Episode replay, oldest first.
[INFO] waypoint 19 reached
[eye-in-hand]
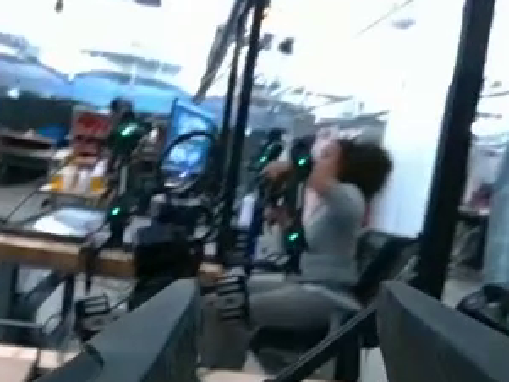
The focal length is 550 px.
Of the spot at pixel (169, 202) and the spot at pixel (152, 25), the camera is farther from the spot at pixel (152, 25).
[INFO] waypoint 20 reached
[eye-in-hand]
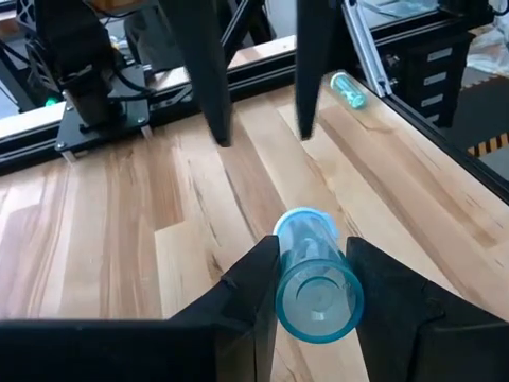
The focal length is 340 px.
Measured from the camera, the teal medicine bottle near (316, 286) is 8 centimetres away.
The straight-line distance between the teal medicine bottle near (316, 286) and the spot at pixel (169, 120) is 47 centimetres.
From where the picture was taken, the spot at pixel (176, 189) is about 41 centimetres away.
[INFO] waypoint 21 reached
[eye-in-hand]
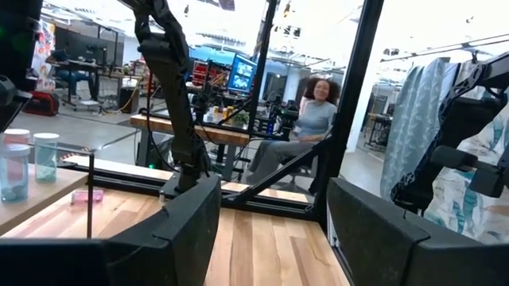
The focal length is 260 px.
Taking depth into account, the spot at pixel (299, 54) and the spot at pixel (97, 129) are 354 centimetres apart.
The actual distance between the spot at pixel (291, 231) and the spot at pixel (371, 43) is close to 49 centimetres.
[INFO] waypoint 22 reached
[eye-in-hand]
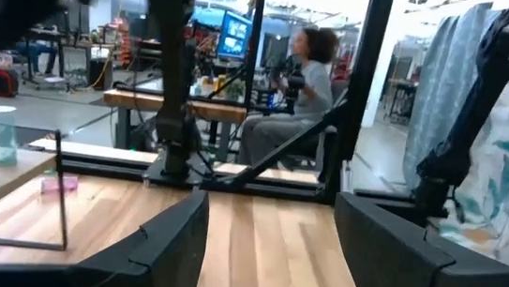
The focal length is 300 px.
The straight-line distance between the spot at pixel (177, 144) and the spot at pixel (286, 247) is 32 centimetres.
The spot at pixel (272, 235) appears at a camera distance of 55 centimetres.
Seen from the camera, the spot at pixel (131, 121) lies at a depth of 173 centimetres.
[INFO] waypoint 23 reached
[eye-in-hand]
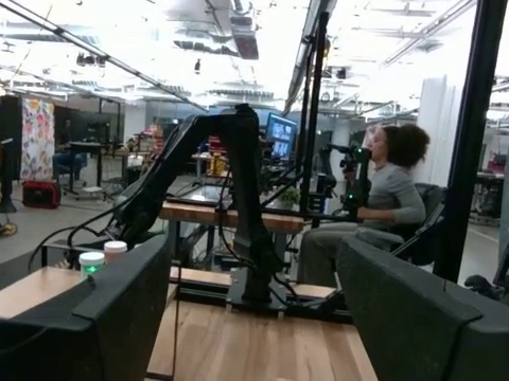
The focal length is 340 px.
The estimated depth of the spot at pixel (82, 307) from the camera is 6 centimetres.
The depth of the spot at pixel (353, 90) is 483 centimetres.
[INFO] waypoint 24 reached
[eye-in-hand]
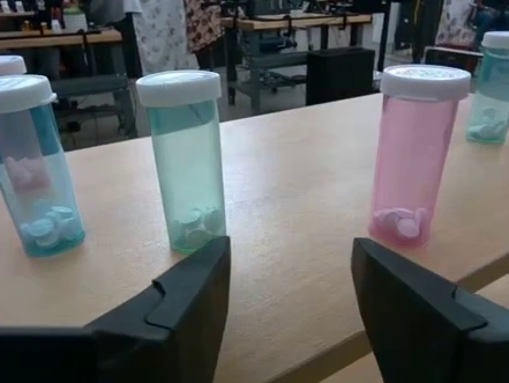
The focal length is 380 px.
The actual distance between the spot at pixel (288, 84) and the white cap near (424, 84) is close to 353 centimetres.
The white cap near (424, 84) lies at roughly 12 centimetres from the camera.
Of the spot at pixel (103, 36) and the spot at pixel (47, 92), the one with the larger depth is the spot at pixel (103, 36).
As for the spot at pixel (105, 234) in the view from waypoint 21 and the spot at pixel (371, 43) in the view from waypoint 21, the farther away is the spot at pixel (371, 43) in the view from waypoint 21.
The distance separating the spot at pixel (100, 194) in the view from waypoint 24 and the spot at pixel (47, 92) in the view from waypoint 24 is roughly 7 centimetres.
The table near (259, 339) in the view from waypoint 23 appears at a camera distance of 62 centimetres.
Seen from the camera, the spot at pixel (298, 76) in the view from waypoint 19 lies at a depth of 475 centimetres.
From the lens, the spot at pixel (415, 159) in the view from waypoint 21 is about 255 centimetres away.
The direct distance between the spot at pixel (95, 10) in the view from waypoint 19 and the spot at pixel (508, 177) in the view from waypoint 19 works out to 363 centimetres.
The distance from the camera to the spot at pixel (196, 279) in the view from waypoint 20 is 31 centimetres.
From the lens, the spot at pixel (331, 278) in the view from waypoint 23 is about 179 centimetres away.
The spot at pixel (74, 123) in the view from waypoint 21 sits 386 centimetres from the camera.
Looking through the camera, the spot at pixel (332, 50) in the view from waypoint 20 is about 51 centimetres away.
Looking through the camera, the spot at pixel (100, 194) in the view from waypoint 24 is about 19 centimetres away.
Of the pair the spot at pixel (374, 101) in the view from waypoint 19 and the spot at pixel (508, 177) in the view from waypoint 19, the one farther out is the spot at pixel (374, 101) in the view from waypoint 19.
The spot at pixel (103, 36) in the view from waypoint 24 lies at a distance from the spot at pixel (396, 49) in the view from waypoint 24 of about 292 centimetres.
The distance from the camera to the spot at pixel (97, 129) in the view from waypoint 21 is 381 centimetres.
